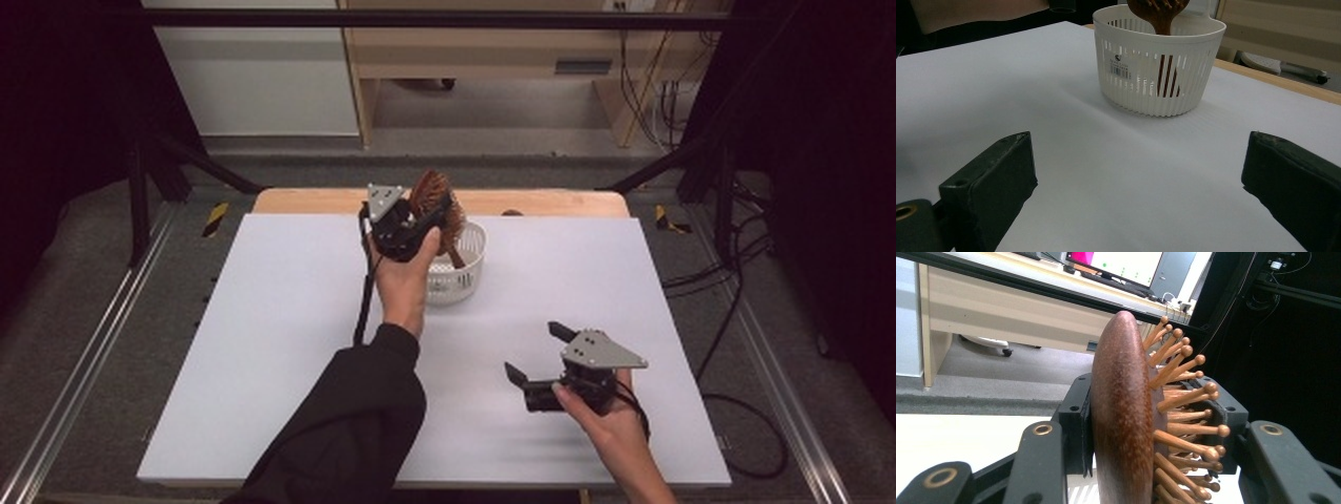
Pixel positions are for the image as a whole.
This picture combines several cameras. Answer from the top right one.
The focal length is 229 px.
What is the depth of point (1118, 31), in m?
0.24
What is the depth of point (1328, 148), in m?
0.25
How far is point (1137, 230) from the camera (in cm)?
17.1
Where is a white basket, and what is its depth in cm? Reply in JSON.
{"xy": [1159, 67], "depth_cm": 24.1}
